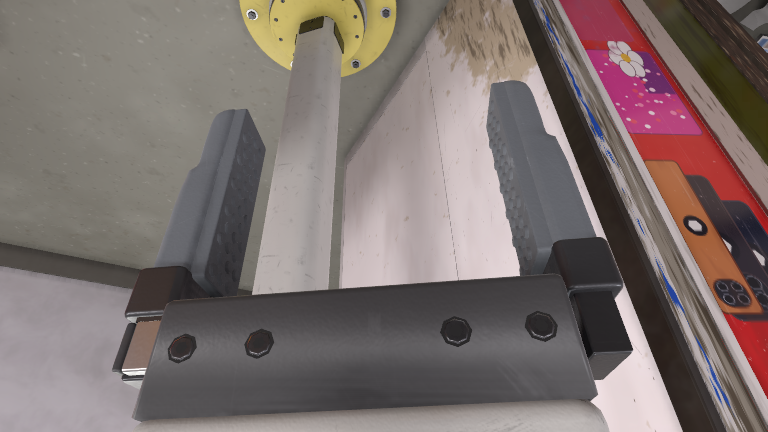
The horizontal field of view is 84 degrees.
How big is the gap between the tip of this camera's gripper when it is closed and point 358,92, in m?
1.15

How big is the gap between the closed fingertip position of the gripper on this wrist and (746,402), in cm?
41.6

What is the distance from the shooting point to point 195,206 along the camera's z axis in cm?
10.1

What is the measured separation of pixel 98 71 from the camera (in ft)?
3.78

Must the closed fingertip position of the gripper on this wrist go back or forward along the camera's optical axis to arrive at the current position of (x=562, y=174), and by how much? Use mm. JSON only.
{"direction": "back", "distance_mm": 32}

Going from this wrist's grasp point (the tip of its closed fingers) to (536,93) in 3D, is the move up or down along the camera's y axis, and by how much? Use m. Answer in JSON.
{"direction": "up", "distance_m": 0.154}

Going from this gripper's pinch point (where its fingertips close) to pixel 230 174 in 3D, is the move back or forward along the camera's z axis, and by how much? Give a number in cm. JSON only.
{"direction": "back", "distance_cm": 1.9}

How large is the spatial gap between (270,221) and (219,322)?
22.18 inches

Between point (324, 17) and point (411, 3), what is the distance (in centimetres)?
23.3

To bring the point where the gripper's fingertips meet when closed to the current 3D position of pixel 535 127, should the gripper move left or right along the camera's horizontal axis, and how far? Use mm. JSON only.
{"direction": "right", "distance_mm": 41}

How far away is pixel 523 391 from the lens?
0.197ft

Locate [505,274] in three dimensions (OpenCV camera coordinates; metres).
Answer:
(0.169, 0.081, 0.592)

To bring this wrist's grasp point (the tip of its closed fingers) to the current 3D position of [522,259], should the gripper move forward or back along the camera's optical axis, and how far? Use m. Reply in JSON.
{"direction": "back", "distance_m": 0.032}

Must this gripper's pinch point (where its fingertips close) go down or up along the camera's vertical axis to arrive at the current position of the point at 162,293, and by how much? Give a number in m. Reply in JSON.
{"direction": "down", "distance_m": 0.045}

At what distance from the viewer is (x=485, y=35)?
82.0cm

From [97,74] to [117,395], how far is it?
50.77 inches

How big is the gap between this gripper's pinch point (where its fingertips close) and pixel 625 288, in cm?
40.6

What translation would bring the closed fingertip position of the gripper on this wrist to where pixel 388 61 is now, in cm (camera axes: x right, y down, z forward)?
(1.6, -38.8, 102.1)

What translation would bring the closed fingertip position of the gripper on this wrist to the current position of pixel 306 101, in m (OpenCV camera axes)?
(-0.135, -0.175, 0.634)

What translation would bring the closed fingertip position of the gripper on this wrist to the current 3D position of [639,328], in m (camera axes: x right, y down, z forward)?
(0.249, 0.137, 0.281)
